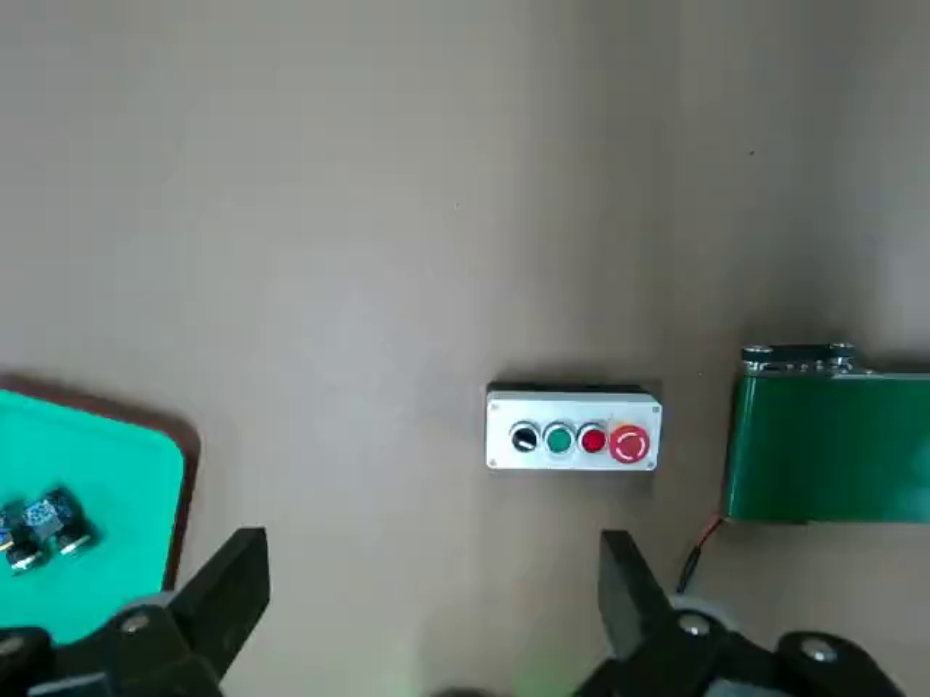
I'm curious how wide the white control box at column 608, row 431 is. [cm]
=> 7.6
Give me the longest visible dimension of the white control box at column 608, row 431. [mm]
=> 171
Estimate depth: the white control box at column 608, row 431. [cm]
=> 54.8
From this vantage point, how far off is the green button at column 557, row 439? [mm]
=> 544
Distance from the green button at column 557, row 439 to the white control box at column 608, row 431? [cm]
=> 5.1
